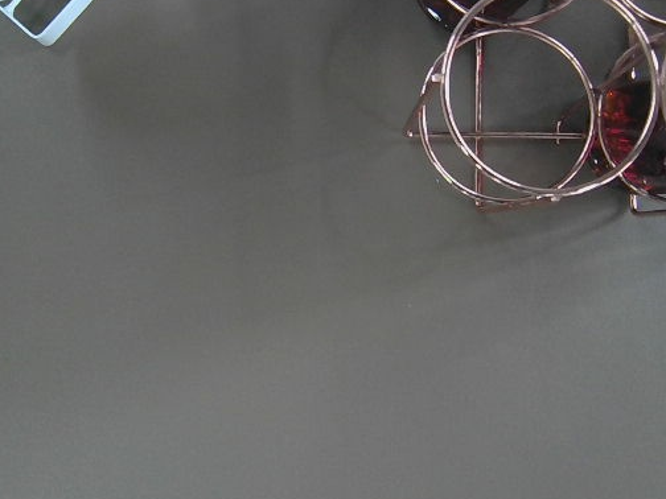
Need depth of the spot at pixel (x=146, y=318) from the camera.

35.5 centimetres

Distance from the spot at pixel (x=54, y=361) to the spot at pixel (x=212, y=147)?

15.3 centimetres

Along the viewing direction, how far away is the spot at pixel (x=385, y=425)?

35.6 centimetres

Give the depth of the spot at pixel (x=212, y=147) relative to the camera.

35.6 centimetres

need distance the spot at pixel (x=94, y=189) to the spot at pixel (x=385, y=425)

21.6 centimetres

Distance from camera to the spot at pixel (x=94, y=189): does it exceed 20 centimetres?

yes

For this image, is the spot at pixel (x=341, y=416) less than 83 centimetres away from the camera?

yes

